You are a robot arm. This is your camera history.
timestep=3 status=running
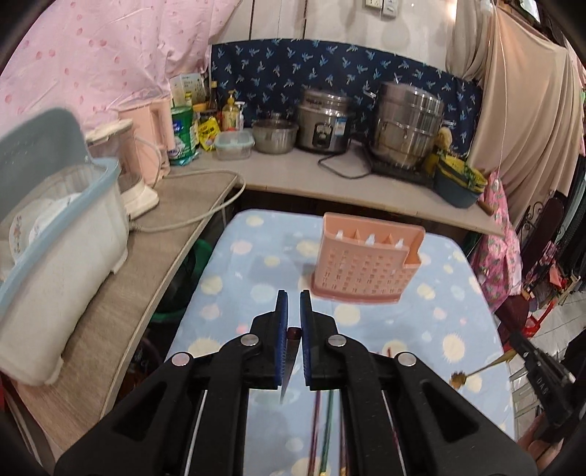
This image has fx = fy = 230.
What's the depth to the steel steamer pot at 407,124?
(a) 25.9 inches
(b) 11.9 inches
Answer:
a
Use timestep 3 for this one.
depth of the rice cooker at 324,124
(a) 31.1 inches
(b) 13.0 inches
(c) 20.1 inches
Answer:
a
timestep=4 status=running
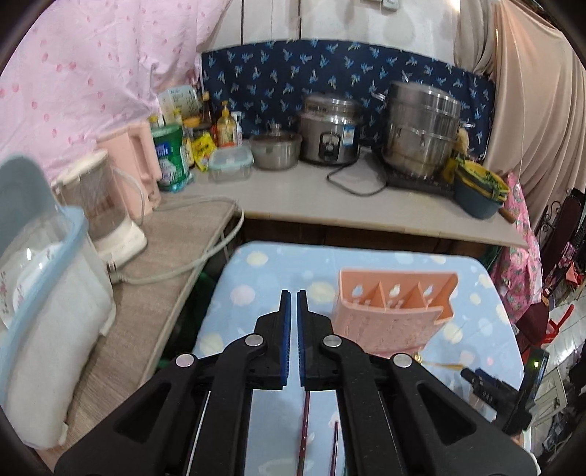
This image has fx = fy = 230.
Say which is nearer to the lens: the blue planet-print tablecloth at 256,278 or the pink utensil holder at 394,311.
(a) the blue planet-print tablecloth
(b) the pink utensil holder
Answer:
b
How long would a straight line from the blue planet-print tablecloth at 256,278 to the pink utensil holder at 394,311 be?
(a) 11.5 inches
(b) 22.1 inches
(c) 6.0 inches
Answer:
a
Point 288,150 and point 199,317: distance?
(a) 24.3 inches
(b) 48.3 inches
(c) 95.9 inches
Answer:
a
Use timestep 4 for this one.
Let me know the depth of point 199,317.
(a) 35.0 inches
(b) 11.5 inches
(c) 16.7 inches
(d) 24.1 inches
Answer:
d
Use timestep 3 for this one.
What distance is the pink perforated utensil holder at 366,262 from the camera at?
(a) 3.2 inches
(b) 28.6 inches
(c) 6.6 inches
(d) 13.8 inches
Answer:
d
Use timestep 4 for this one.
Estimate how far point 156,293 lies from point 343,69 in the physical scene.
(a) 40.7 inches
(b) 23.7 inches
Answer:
a
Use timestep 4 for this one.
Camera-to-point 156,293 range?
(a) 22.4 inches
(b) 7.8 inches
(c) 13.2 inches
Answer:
c
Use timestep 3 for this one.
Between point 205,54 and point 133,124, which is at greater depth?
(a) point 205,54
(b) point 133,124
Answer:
a
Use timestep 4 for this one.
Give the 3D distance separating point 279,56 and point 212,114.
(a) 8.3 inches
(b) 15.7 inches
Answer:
b
